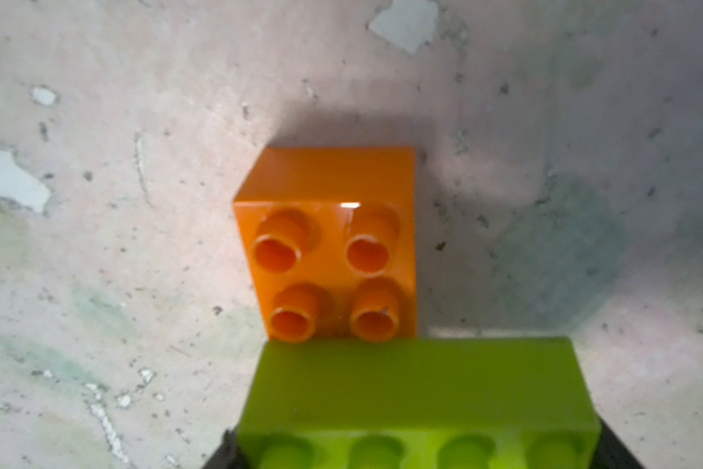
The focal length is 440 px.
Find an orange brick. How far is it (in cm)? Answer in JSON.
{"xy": [324, 203], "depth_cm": 7.4}
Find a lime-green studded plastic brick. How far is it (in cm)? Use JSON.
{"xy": [447, 431], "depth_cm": 7.4}
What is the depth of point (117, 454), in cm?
15.2
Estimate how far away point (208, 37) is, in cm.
8.2
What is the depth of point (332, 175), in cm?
8.1
